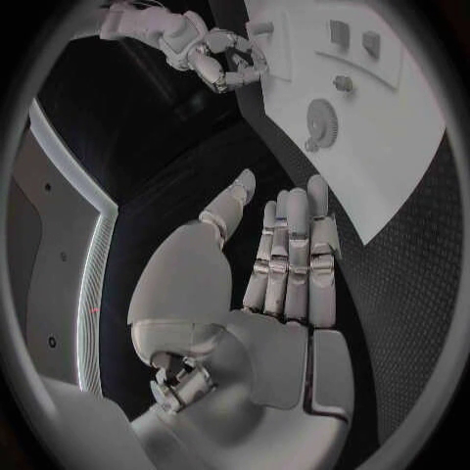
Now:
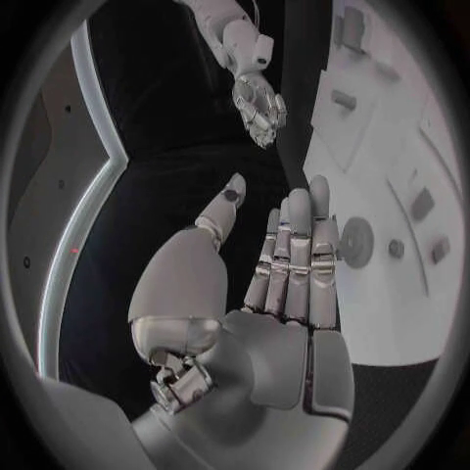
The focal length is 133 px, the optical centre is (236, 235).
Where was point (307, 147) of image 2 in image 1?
[262, 92]
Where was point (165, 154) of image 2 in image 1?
[149, 182]
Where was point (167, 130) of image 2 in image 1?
[144, 159]
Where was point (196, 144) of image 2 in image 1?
[174, 158]
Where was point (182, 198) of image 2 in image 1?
[176, 209]
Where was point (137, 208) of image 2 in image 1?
[139, 241]
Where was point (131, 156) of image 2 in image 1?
[119, 201]
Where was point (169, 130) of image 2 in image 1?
[146, 158]
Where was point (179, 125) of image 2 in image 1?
[153, 149]
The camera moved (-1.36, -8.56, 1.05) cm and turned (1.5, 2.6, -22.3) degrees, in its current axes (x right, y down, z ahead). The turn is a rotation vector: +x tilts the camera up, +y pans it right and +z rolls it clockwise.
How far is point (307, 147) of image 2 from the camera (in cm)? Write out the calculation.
In image 1: (262, 92)
Lens distortion: too large to triangulate
Estimated depth ≈ 31.0 cm
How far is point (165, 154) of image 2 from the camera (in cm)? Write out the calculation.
In image 1: (149, 182)
Lens distortion: too large to triangulate
Estimated depth ≈ 128.3 cm
